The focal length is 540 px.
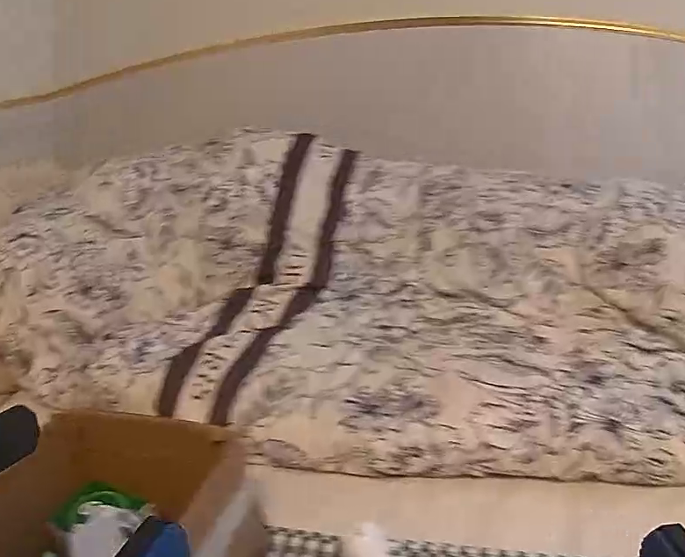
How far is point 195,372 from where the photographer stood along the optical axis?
0.718m

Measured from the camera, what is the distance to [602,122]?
3.684ft

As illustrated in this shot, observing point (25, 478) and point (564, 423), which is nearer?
point (25, 478)

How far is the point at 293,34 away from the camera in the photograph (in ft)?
4.266

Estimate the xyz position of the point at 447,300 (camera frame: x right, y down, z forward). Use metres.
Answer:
(0.161, 0.032, 0.823)

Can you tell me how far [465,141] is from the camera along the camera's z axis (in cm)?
124.5

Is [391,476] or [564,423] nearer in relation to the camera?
[564,423]

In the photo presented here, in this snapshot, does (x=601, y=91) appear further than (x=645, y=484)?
Yes

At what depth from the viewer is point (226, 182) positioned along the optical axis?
0.957 metres

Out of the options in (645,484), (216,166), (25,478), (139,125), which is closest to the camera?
(25,478)

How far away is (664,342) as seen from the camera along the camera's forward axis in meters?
0.608

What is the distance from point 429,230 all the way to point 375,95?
0.496 m

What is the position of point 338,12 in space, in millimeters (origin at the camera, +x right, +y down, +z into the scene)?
(-29, -671, 1251)

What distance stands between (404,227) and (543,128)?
1.544ft

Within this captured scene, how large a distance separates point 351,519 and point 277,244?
0.514m

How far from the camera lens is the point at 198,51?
1.394 m

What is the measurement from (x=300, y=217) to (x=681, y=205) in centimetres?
64.9

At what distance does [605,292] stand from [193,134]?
117.2 centimetres

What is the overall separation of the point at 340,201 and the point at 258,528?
652 mm

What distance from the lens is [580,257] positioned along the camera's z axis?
783 millimetres

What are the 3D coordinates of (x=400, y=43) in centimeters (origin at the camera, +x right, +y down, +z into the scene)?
(12.1, -57.3, 122.4)

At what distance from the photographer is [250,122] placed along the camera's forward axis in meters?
1.401

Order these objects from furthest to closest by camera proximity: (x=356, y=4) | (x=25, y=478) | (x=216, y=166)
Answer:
(x=356, y=4)
(x=216, y=166)
(x=25, y=478)
